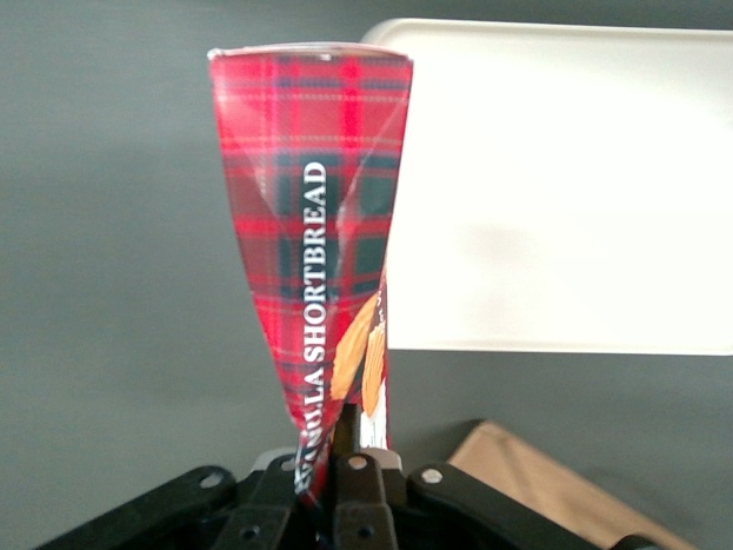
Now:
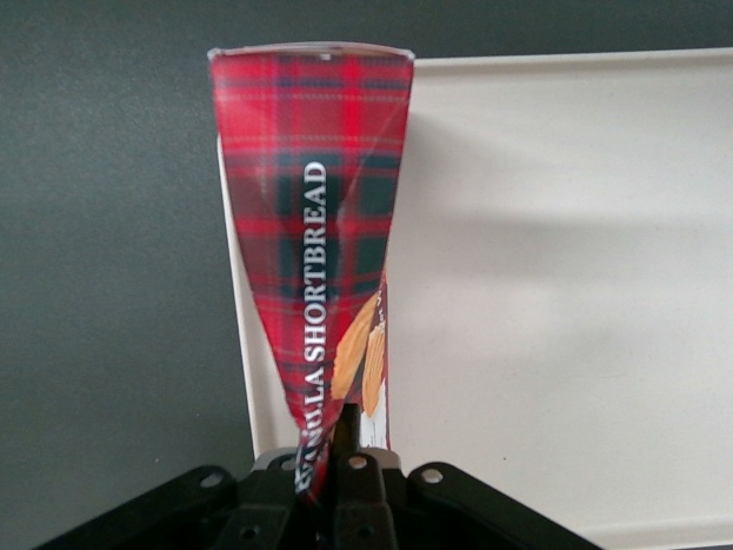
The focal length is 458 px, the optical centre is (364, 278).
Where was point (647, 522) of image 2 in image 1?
[593, 341]
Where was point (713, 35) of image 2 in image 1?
[665, 22]
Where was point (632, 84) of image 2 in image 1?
[612, 49]
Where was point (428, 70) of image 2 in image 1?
[489, 30]
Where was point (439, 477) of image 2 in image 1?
on the gripper
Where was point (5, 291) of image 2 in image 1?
hidden
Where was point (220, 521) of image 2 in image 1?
on the gripper
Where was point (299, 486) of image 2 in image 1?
on the gripper
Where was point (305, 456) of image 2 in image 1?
on the gripper
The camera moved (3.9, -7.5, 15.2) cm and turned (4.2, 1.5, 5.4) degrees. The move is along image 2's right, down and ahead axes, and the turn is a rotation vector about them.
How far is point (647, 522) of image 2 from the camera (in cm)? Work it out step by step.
Same point in image 1: (593, 341)
Lens distortion: small
With the camera's turn undone = (593, 341) rotated by (-4.2, -1.5, -5.4) degrees = (587, 353)
Disparity in y = 353 − 522 = -169 px
Pixels from centre = 353 − 278 = 75 px
Depth = (focal length × move down − pixels from centre × move ahead) / disparity = (458 × (-7.5) − 75 × 15.2) / (-169) = (-3435 − 1140) / (-169) = -4575 / (-169) = 27.1 cm
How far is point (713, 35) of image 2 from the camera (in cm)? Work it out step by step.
Same point in image 1: (665, 22)
Lens distortion: small
With the camera's turn undone = (665, 22) rotated by (-4.2, -1.5, -5.4) degrees = (615, 43)
Disparity in x = 615 − 713 = -98 px
Pixels from centre = 615 − 364 = 251 px
Depth = (focal length × move right − pixels from centre × move ahead) / disparity = (458 × 3.9 − 251 × 15.2) / (-98) = (1786.2 − 3815.2) / (-98) = -2029 / (-98) = 20.7 cm
